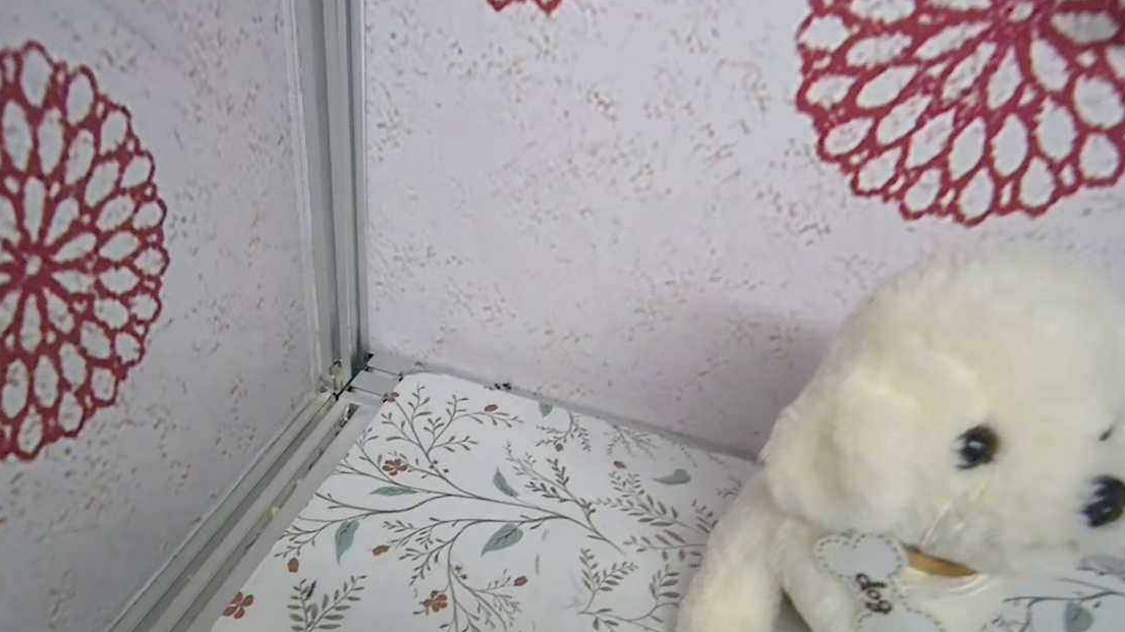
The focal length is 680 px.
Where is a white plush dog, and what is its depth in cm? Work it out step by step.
Pixel: (927, 489)
Edge pixels: (804, 624), (1114, 289)
Apparent span = sqrt((1114 - 804)^2 + (624 - 289)^2) = 456 px
Physical span ≈ 16.6 cm
Distance = focal length * physical span / apparent span = 680 * 16.6 / 456 = 24.8 cm
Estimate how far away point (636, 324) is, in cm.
50.1
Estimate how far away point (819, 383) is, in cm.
25.2
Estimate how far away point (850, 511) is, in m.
0.249
